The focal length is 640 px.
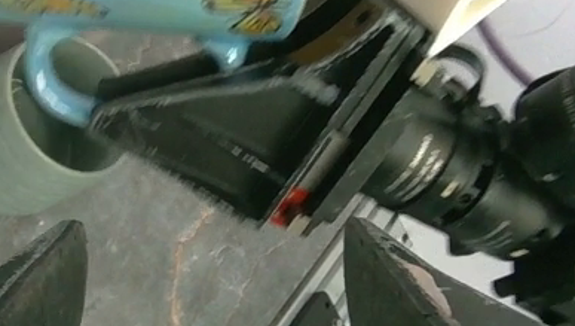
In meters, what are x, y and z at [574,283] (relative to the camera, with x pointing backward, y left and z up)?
(-0.298, -0.126, -0.053)

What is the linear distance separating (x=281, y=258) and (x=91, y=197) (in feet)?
0.72

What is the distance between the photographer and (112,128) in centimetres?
24.2

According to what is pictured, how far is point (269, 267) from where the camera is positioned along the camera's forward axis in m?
0.60

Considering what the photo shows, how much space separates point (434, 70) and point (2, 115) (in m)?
0.23

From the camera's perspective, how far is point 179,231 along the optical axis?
52.4 cm

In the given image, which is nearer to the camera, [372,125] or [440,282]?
[440,282]

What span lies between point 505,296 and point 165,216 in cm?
28.1

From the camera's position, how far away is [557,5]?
0.63 m

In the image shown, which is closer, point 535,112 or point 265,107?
point 265,107

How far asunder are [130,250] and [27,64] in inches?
10.54

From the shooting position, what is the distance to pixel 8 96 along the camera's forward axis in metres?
0.34

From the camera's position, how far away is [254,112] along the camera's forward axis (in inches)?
9.72

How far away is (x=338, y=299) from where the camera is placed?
676 millimetres

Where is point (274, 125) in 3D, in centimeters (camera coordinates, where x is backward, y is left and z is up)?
(-25.0, 0.6, 1.4)

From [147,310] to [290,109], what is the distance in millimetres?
286

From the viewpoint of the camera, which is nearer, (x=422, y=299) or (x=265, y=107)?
(x=422, y=299)

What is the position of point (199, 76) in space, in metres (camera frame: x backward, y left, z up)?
(-0.252, 0.035, 0.034)

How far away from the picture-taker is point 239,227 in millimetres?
588

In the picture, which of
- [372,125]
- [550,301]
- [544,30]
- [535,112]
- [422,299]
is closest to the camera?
[422,299]

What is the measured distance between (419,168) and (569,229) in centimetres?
8.7

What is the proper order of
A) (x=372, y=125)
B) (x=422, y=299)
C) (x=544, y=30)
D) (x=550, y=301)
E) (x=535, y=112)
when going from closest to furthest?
1. (x=422, y=299)
2. (x=372, y=125)
3. (x=535, y=112)
4. (x=550, y=301)
5. (x=544, y=30)

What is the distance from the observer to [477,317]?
92mm
